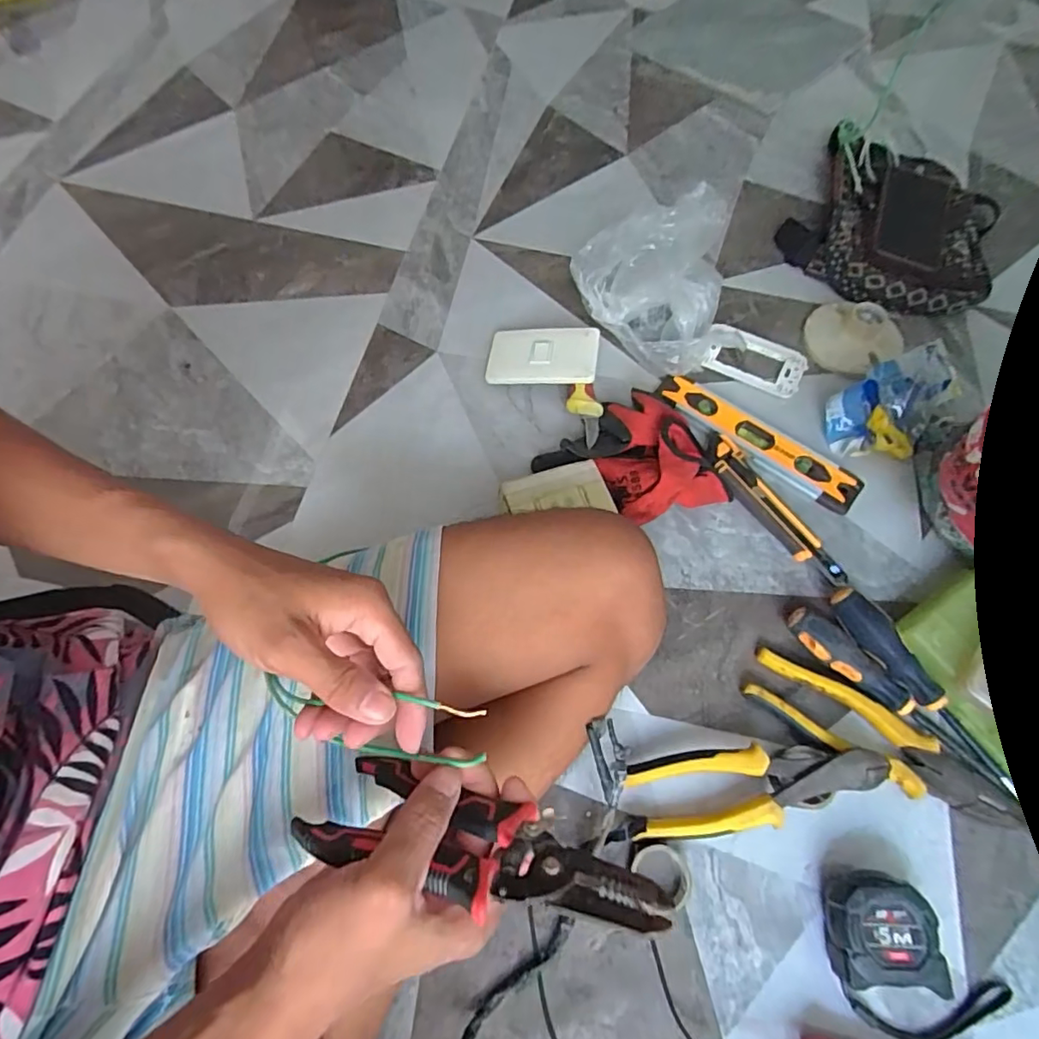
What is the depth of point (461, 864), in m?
0.253
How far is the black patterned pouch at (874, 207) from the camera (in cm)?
67.5
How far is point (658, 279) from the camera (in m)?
0.488
